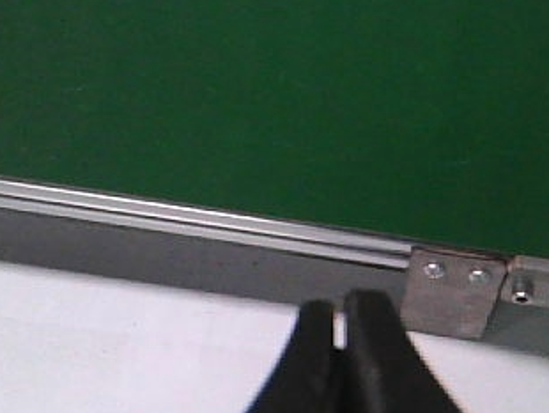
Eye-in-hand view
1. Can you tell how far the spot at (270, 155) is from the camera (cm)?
31.6 centimeters or so.
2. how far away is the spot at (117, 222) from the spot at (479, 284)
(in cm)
Best guess: 12.9 centimeters.
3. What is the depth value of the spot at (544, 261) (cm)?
29.1 centimeters, roughly.
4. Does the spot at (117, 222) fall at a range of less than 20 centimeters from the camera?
nope
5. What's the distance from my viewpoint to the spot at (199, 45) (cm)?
Around 34.1 centimeters.
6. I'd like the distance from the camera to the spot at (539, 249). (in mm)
Maybe 294 millimeters.
